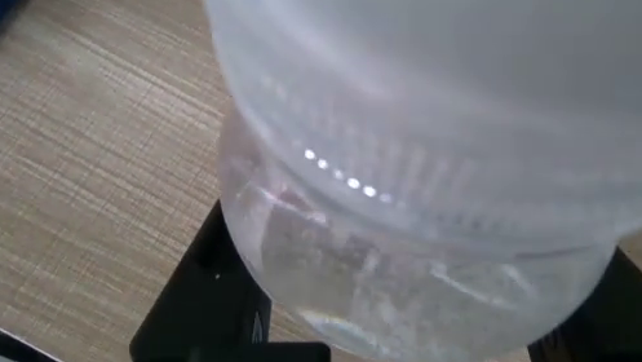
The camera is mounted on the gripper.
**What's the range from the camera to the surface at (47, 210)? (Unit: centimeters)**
21.3 centimeters.

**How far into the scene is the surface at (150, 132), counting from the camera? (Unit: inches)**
8.8 inches.

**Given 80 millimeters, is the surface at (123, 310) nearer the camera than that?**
No.

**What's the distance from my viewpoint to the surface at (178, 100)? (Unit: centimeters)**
22.7 centimeters.

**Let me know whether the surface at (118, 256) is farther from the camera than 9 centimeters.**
Yes.

